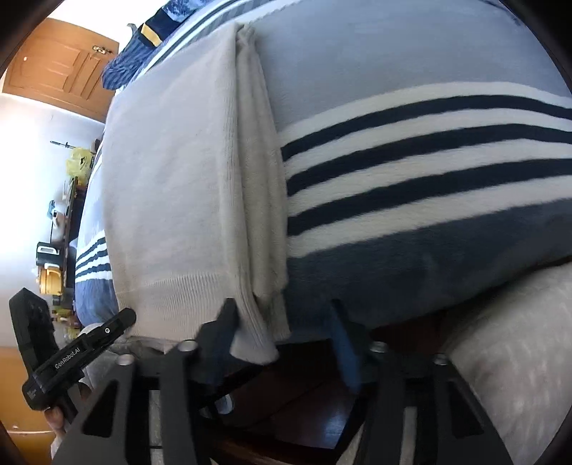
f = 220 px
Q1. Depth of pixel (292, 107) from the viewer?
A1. 14.0 centimeters

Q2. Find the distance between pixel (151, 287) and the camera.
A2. 16.7 centimeters

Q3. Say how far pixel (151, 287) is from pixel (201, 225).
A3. 8.5 centimeters

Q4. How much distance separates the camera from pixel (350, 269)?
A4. 11.6 centimeters

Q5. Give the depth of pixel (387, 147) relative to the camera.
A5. 10.8 centimeters

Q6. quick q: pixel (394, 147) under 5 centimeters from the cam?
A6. no

